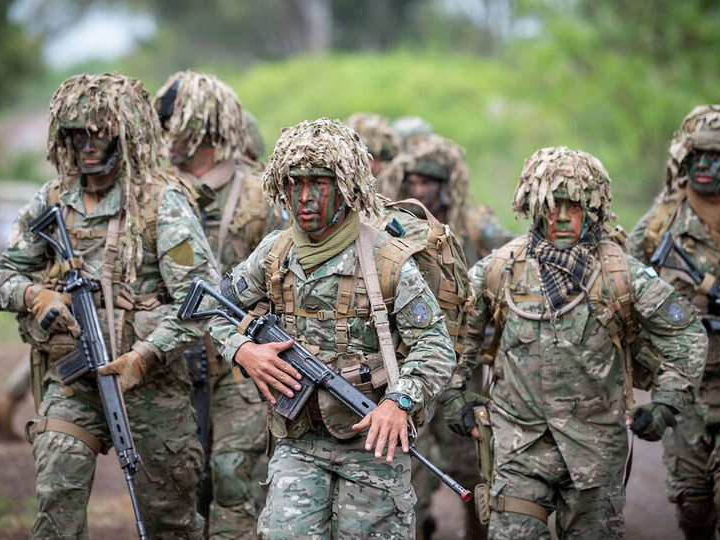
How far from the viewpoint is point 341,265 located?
36.6ft

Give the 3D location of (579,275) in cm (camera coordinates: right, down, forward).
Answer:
(107, 3, 1245)

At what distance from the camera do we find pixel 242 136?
16.0 meters

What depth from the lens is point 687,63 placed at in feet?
125

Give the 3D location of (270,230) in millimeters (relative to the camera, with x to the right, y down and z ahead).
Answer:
(-541, -239, 15492)

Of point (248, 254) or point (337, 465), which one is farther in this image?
point (248, 254)

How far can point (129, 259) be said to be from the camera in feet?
42.2

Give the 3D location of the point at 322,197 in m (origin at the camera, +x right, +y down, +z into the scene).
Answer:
(-0.16, -0.31, 11.12)

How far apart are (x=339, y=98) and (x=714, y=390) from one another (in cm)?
4309

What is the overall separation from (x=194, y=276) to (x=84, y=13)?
6699cm

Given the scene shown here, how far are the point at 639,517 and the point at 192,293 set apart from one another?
7205 millimetres

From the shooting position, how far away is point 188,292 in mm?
11952

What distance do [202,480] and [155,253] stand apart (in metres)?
2.34

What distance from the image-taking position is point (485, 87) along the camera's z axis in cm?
5778

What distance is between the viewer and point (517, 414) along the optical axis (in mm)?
12532

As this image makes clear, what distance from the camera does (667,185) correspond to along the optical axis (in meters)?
15.6

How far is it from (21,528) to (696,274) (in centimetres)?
542

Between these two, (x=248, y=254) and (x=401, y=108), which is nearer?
(x=248, y=254)

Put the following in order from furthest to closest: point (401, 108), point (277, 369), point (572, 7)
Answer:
point (401, 108)
point (572, 7)
point (277, 369)

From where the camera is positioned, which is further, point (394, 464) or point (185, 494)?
point (185, 494)

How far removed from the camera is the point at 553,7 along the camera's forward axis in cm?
4113

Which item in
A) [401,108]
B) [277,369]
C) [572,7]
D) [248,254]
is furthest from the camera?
[401,108]

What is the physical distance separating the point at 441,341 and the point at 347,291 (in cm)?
48
